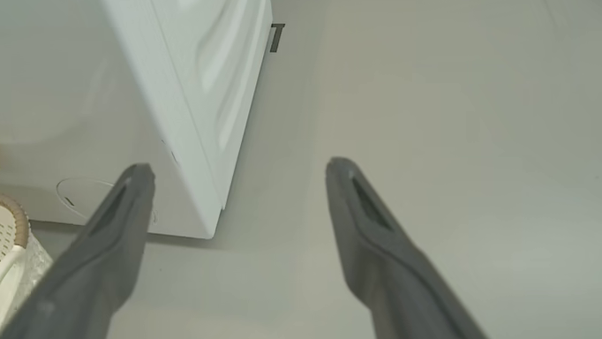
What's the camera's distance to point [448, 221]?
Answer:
Approximately 516 millimetres.
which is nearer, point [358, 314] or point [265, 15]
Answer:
The nearer one is point [358, 314].
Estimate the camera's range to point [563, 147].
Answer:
About 566 millimetres from the camera.
